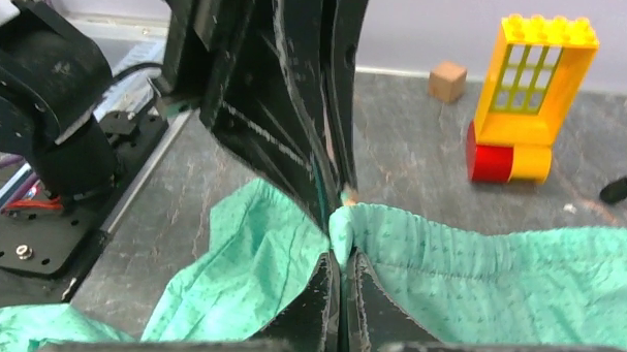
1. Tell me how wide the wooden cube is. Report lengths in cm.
4.0 centimetres
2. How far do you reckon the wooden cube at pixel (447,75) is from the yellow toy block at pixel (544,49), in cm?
15.0 centimetres
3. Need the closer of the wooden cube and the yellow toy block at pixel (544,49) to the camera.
The yellow toy block
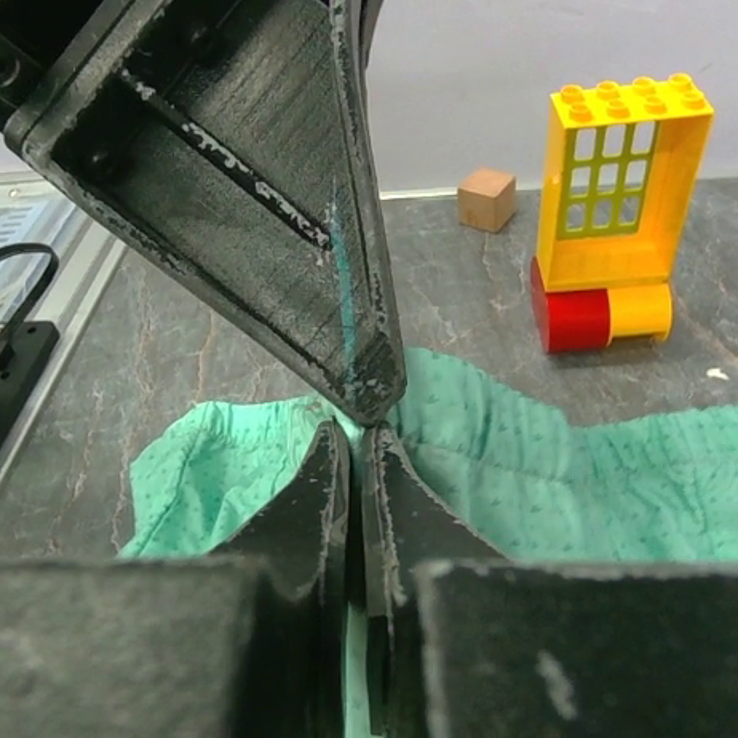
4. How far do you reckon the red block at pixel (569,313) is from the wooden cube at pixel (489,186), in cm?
13.8 centimetres
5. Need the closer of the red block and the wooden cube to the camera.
The red block
